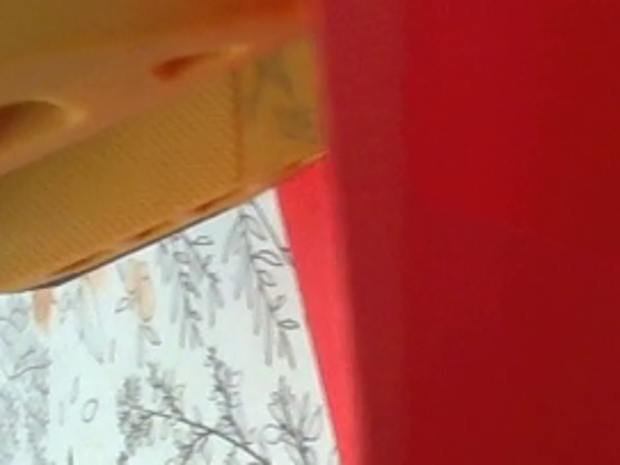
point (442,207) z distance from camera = 3.7 inches.
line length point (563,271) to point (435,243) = 0.6 inches.
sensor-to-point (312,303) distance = 5.4 inches.
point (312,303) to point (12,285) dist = 1.7 inches.
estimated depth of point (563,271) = 3.4 inches.
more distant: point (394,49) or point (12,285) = Point (12,285).
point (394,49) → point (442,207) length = 0.6 inches.
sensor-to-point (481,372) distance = 3.6 inches.
